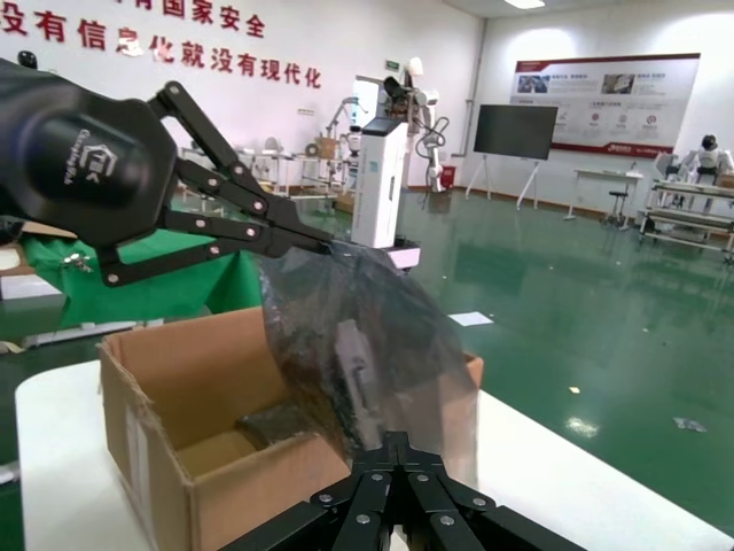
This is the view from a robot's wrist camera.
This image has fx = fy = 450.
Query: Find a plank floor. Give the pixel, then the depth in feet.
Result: The camera can't see the plank floor from here.
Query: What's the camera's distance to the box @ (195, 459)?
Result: The image puts the box @ (195, 459) at a depth of 1.7 feet.
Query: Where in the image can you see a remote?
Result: I don't see a remote.
